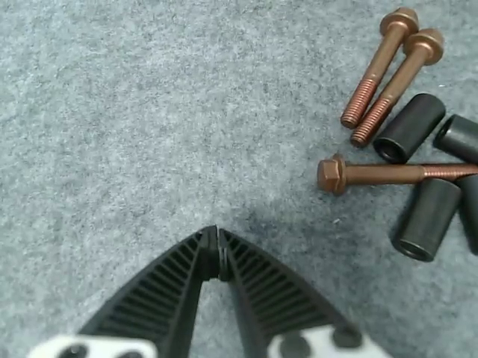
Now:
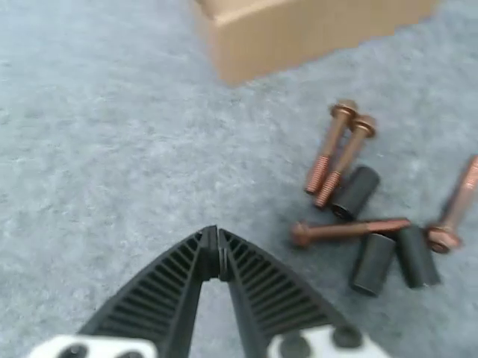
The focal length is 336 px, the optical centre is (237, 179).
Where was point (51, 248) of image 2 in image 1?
[11, 167]
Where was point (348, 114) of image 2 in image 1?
[405, 28]
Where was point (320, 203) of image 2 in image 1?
[362, 138]
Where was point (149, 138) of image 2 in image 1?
[147, 45]
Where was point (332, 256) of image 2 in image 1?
[372, 205]
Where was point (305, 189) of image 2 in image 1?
[343, 120]
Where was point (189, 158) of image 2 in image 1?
[195, 73]
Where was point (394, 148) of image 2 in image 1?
[460, 81]
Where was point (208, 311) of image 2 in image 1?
hidden
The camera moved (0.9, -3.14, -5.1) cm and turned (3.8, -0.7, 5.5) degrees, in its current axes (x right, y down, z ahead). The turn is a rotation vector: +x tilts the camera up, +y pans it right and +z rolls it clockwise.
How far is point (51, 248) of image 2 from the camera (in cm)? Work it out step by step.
Match in image 1: (11, 167)
Lens distortion: small
Without the rotation = (11, 167) rotated by (-3.8, 0.7, -5.5) degrees = (17, 211)
Shift in y = 211 − 248 = -37 px
Pixels from centre = 211 − 179 = 32 px
Depth = (focal length × move down − pixels from centre × move ahead) / shift = (336 × (-3.14) − 32 × (-5.1)) / (-37) = (-1055.04 − (-163.2)) / (-37) = -891.84 / (-37) = 24.1 cm
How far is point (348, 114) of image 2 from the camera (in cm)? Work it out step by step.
Match in image 1: (405, 28)
Lens distortion: small
Without the rotation = (405, 28) rotated by (-3.8, 0.7, -5.5) degrees = (391, 38)
Shift in y = 38 − 114 = -76 px
Pixels from centre = 38 − 179 = -141 px
Depth = (focal length × move down − pixels from centre × move ahead) / shift = (336 × (-3.14) − (-141) × (-5.1)) / (-76) = (-1055.04 − 719.1) / (-76) = -1774.14 / (-76) = 23.3 cm
